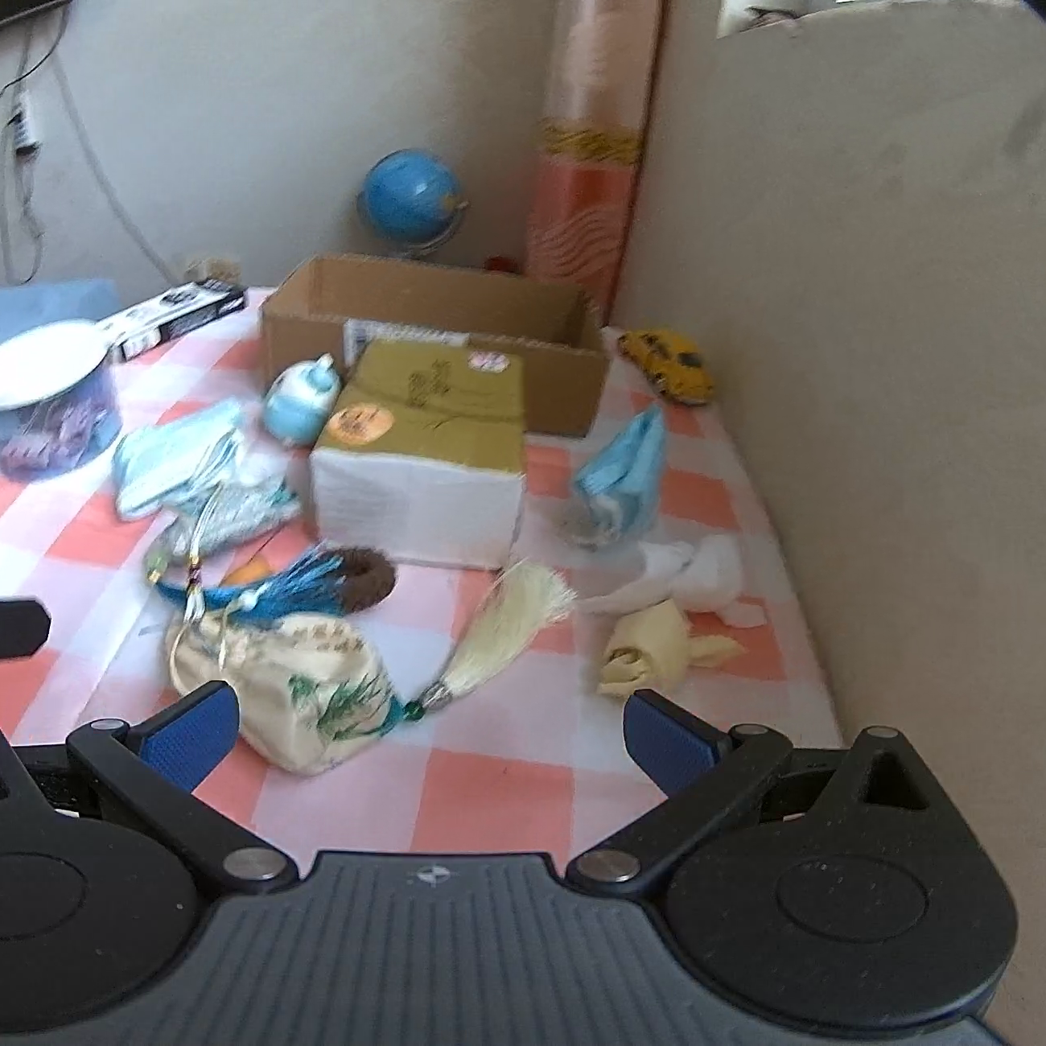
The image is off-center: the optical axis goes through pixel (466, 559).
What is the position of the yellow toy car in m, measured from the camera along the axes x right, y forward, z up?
(0.193, 0.455, 0.157)
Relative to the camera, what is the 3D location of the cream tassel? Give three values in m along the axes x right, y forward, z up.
(0.043, 0.269, -0.021)
